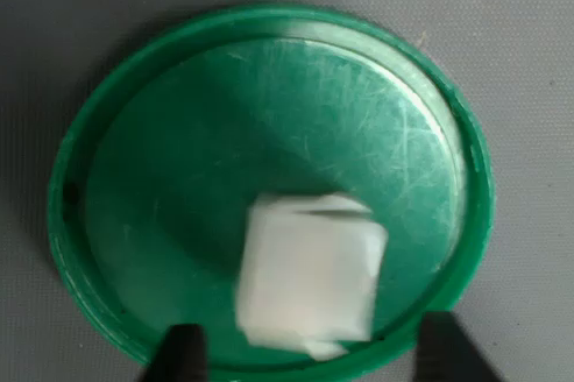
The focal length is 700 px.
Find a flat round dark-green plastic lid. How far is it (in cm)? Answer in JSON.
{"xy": [137, 96], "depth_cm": 12.9}
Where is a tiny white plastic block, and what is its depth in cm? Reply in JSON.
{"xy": [309, 269], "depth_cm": 14.4}
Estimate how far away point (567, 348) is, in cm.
17.3
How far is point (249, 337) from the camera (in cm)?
15.1
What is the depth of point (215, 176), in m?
0.14
